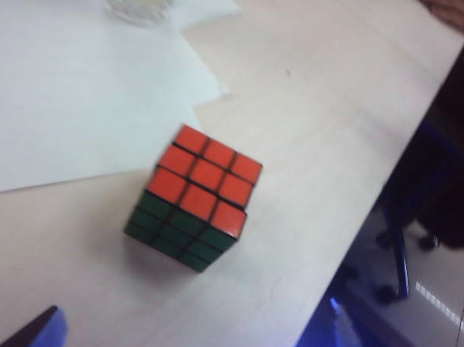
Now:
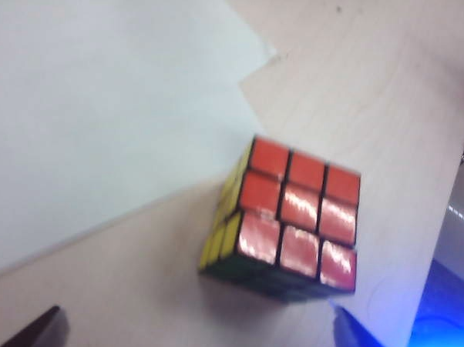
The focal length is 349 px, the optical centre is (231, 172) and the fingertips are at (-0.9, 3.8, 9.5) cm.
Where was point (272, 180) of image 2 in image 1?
[189, 154]
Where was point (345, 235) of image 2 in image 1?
[238, 200]
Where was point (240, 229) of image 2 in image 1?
[154, 177]
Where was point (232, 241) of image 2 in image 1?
[147, 186]
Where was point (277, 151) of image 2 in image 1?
[198, 136]
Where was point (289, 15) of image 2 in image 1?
[246, 69]
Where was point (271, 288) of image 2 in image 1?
[179, 246]
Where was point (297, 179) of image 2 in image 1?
[209, 157]
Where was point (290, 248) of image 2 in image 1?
[191, 197]
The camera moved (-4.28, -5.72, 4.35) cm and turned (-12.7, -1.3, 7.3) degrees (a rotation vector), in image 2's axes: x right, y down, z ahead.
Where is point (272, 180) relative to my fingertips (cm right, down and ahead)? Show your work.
Match in image 1: (189, 154)
Lens distortion: small
Without the rotation = (189, 154) rotated by (12.7, 1.3, -7.3) degrees = (189, 80)
Parallax in y = 80 − 180 = -100 px
Pixels from centre = 80 − 172 = -92 px
Depth = (focal length × move down − pixels from centre × move ahead) ÷ parallax = (349 × (-5.72) − (-92) × 4.35) ÷ (-100) = (-1996.28 − (-400.2)) ÷ (-100) = -1596.08 ÷ (-100) = 16.0 cm
Right of the camera = (x − centre x) × depth ÷ focal length = (272 − 231) × 16.0 ÷ 349 = 1.9 cm
Down from the camera = (y − centre y) × depth ÷ focal length = (180 − 172) × 16.0 ÷ 349 = 0.4 cm
Offset = (right, down, depth) − fingertips = (1.9, 0.4, 16.0) − (-0.9, 3.8, 9.5) = (2.8, -3.4, 6.5) cm
Between the fingers? no
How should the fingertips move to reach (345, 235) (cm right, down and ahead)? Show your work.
Match in image 1: (238, 200)
Lens distortion: small
Without the rotation = (238, 200) rotated by (12.7, 1.3, -7.3) degrees = (245, 121)
Parallax in y = 121 − 235 = -114 px
Pixels from centre = 121 − 172 = -51 px
Depth = (focal length × move down − pixels from centre × move ahead) ÷ parallax = (349 × (-5.72) − (-51) × 4.35) ÷ (-114) = (-1996.28 − (-221.85)) ÷ (-114) = -1774.43 ÷ (-114) = 15.6 cm
Right of the camera = (x − centre x) × depth ÷ focal length = (345 − 231) × 15.6 ÷ 349 = 5.1 cm
Down from the camera = (y − centre y) × depth ÷ focal length = (235 − 172) × 15.6 ÷ 349 = 2.8 cm
Offset = (right, down, depth) − fingertips = (5.1, 2.8, 15.6) − (-0.9, 3.8, 9.5) = (6.0, -1.0, 6.1) cm
Between the fingers? no
